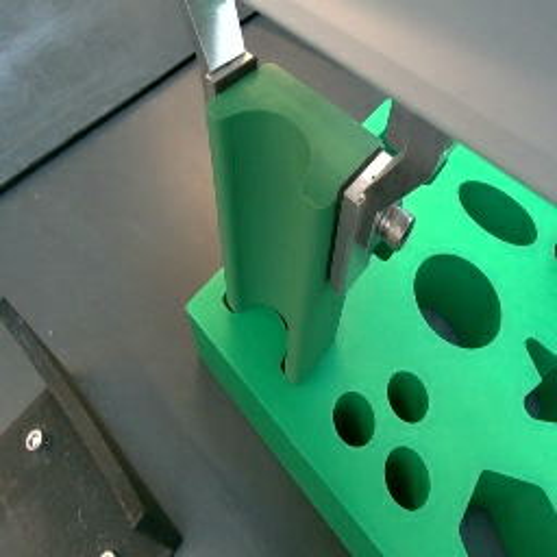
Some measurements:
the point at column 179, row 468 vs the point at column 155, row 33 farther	point at column 155, row 33
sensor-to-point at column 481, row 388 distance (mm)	183
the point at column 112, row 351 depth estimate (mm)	245
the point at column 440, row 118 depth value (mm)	68
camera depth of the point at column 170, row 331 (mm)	252
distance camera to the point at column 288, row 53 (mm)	423
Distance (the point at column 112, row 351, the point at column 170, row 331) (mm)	43
